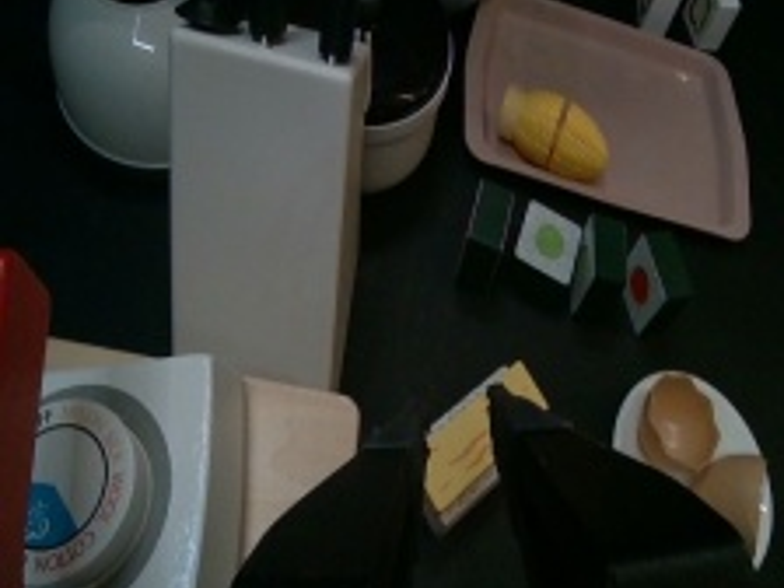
If the robot turned its wrist camera as little as possible so that the corn cob ended up dead centre, would it turn left or right?
A: left
B: right

B

For someone behind the camera facing the same way, is the pink tray at (666,117) on their right-hand side?
A: no
B: yes

B

